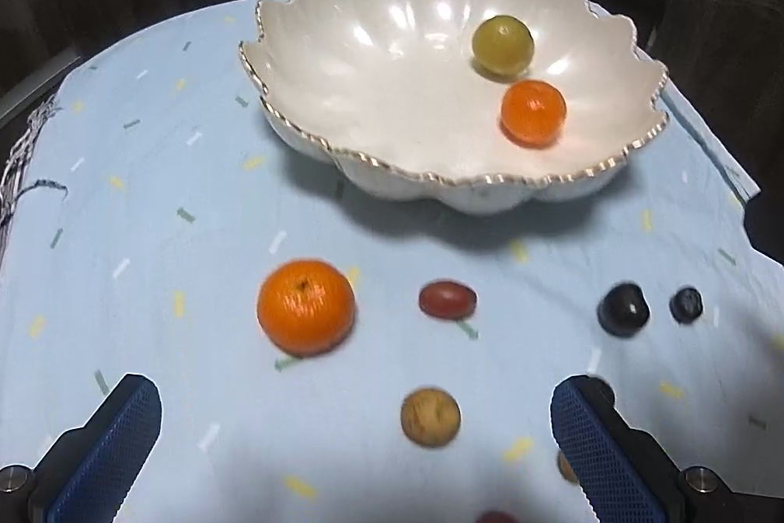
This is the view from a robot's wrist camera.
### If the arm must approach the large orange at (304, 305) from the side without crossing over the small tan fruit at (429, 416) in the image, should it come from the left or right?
Left.

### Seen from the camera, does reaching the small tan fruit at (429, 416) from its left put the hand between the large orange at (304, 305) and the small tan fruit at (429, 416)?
Yes.

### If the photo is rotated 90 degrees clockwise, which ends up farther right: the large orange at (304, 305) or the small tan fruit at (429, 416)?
The large orange.

